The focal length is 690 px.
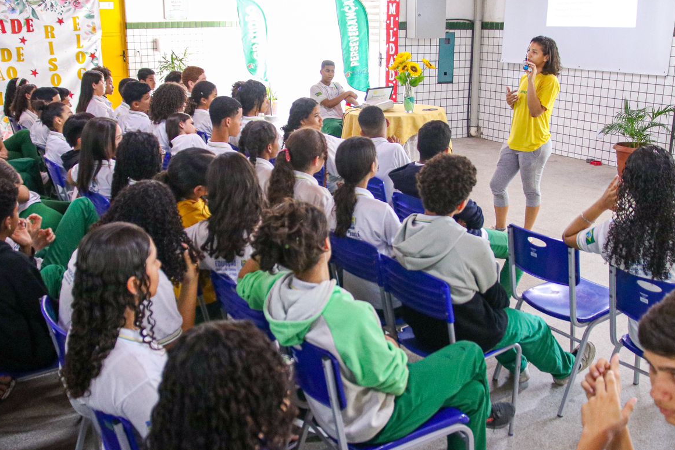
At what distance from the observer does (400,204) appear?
389 centimetres

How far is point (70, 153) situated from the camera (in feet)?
15.1

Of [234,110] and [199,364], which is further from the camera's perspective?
[234,110]

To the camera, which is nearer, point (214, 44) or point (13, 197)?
point (13, 197)

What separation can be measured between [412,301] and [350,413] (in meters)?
0.74

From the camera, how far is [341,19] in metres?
8.17

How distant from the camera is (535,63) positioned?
4953 millimetres

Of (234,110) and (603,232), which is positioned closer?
(603,232)

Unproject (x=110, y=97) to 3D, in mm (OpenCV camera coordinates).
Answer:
(-2752, -1542, 8340)

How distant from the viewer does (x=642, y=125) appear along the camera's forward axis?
7.16 m

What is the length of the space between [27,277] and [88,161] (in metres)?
1.44

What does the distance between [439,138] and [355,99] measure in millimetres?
3062

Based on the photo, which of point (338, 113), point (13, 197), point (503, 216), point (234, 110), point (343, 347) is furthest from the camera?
point (338, 113)

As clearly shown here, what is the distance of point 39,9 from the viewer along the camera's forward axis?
25.5 ft

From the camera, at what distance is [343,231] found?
3.11 m

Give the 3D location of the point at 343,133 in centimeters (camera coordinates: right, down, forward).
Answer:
(6, -89, 664)

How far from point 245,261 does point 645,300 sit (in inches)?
60.7

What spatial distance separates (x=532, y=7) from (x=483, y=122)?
5.44 feet

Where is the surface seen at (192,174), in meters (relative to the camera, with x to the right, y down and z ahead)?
(-0.65, -0.23, 3.08)

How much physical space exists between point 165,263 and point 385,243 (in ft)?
3.54

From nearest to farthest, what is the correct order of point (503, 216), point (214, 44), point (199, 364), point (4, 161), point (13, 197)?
point (199, 364) → point (13, 197) → point (4, 161) → point (503, 216) → point (214, 44)

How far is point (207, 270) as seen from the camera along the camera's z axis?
2884 mm

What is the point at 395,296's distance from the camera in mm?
2752
